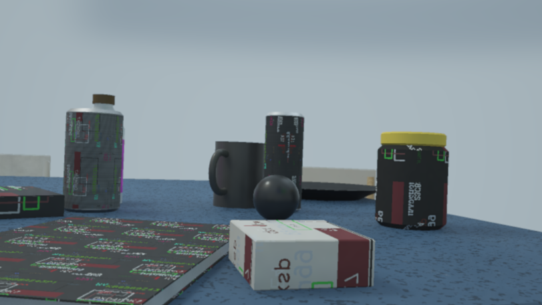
A string stretched from the surface at (439, 198) to the surface at (23, 288) would measure 43.0 centimetres.
Of the jar at (412, 180) and the mug at (236, 173), the camera is closer to the jar.
The depth of the plate at (335, 193) minus the depth of the can at (285, 147) comes out to 18.1 centimetres.
Judging by eye, the surface at (439, 198) is 53.8 centimetres from the camera.
In the comparison between the surface at (23, 288) and the surface at (207, 225), the closer to the camera is the surface at (23, 288).
